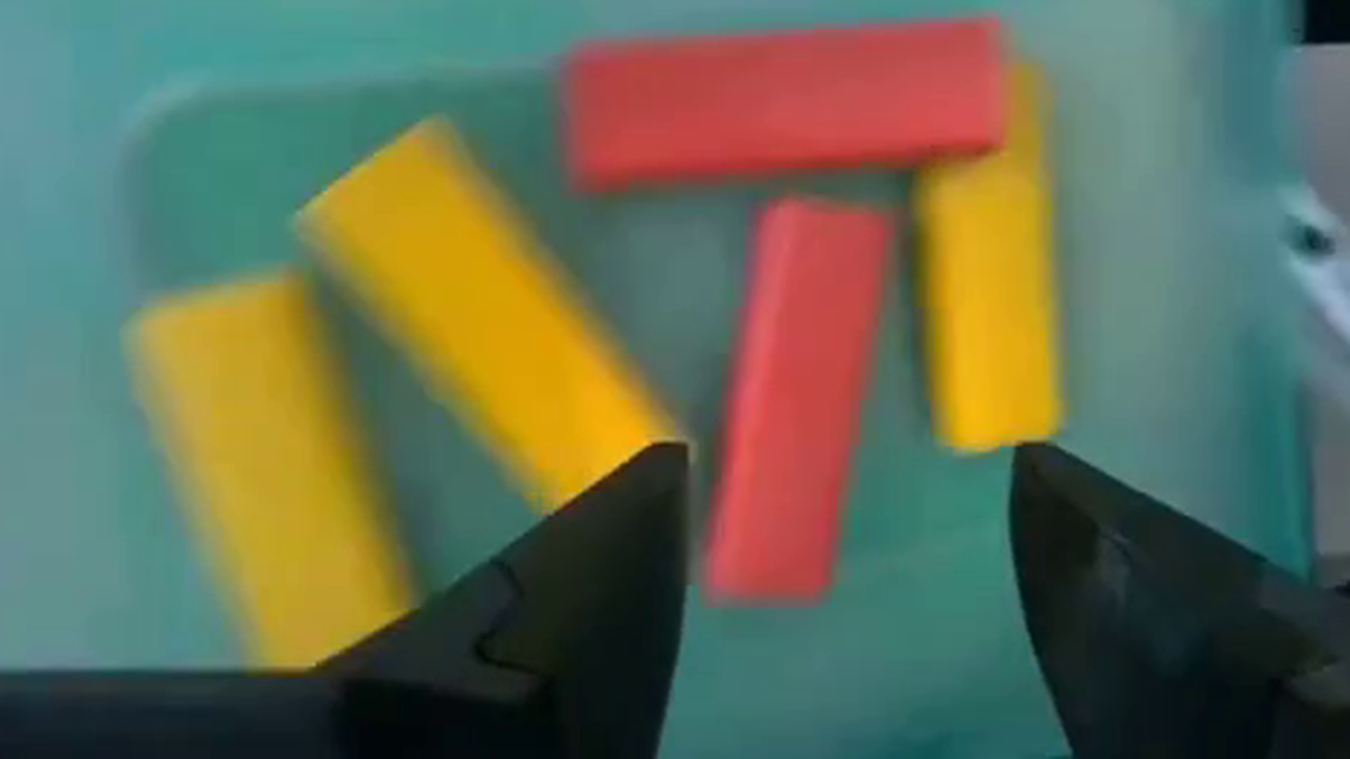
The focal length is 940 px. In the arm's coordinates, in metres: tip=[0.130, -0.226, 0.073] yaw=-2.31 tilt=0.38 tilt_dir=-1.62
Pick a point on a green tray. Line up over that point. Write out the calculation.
Green tray: pixel (15, 143)
Going straight down, the gripper lands at: (701, 378)
Gap right in the picture ≈ -0.115 m
Gap up in the picture ≈ 0.045 m
Picture right, in the arm's axes = (cos(yaw), sin(yaw)) = (cos(-2.31), sin(-2.31)) = (-0.674, -0.739)
Picture up, in the arm's axes = (-sin(yaw), cos(yaw)) = (0.739, -0.674)
Move = gap right · picture right + gap up · picture up = -0.115 · (-0.674, -0.739) + 0.045 · (0.739, -0.674) = (0.111, 0.055) m
Target = tip + move = (0.130, -0.226) + (0.111, 0.055) = (0.241, -0.171) m
Distance to move = √(0.111² + 0.055²) = 0.124 m
Lined up to begin with (within 0.02 m)? 0.124 ≥ 0.02, so no
